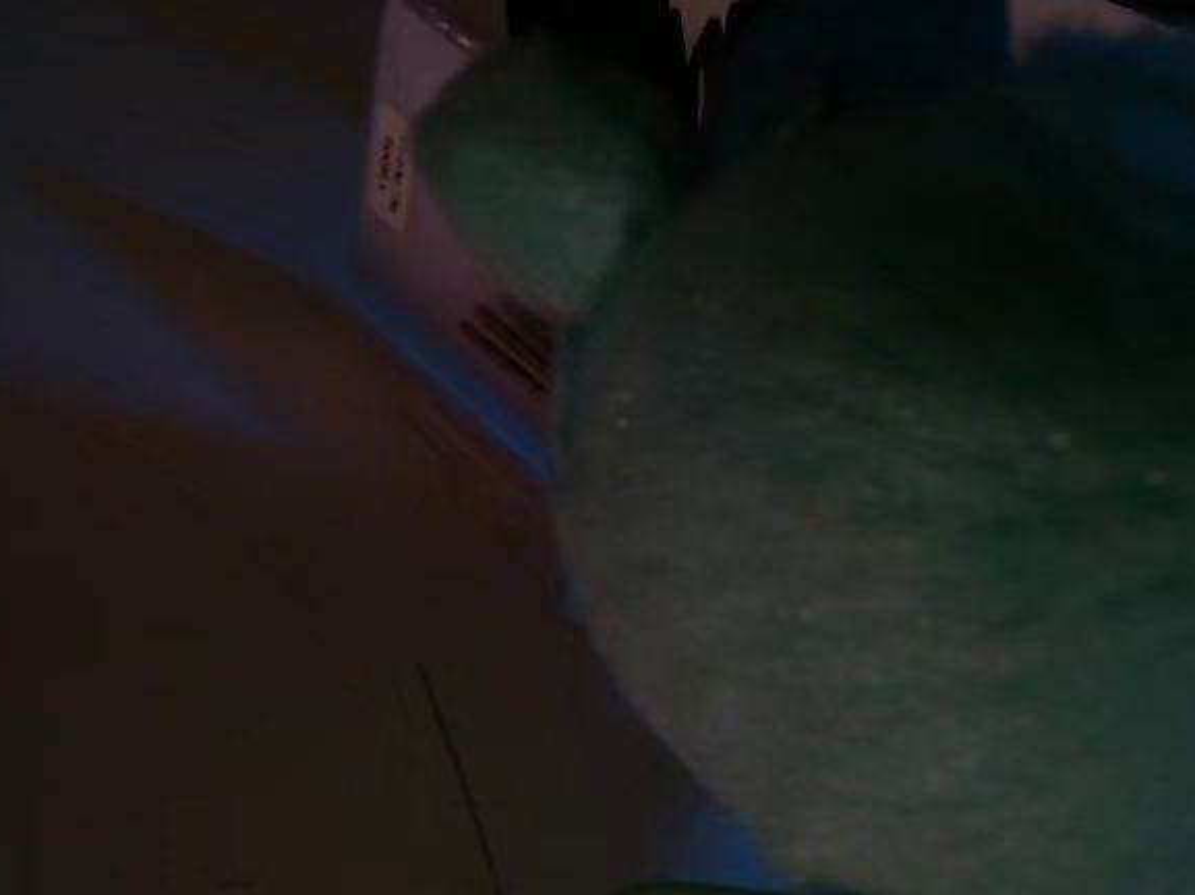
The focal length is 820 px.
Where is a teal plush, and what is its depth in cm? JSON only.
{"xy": [912, 415], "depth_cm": 6.6}
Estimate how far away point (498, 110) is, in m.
0.081
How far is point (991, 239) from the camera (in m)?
0.065
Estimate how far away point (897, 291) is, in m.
0.067
